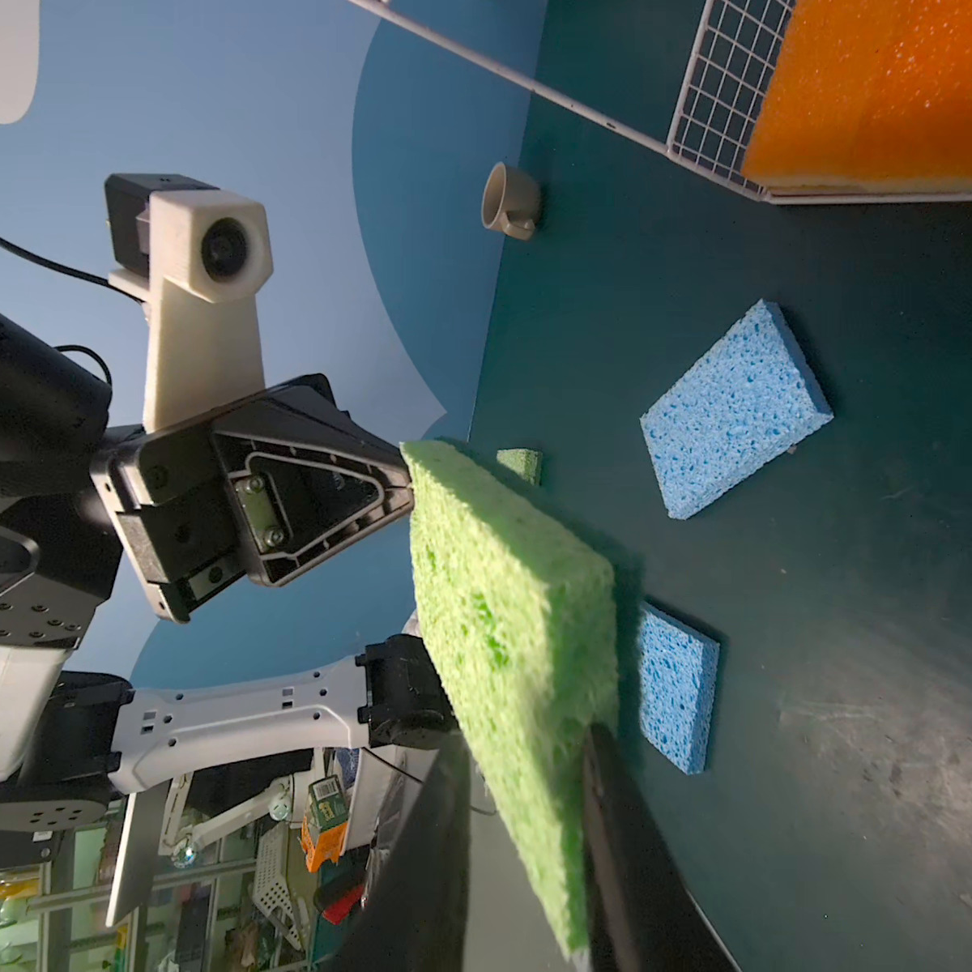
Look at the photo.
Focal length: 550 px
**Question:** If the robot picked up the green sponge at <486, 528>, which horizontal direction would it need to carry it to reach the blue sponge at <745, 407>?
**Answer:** right

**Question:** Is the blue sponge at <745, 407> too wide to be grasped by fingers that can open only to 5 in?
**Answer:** No

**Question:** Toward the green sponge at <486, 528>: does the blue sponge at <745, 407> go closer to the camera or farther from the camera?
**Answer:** closer

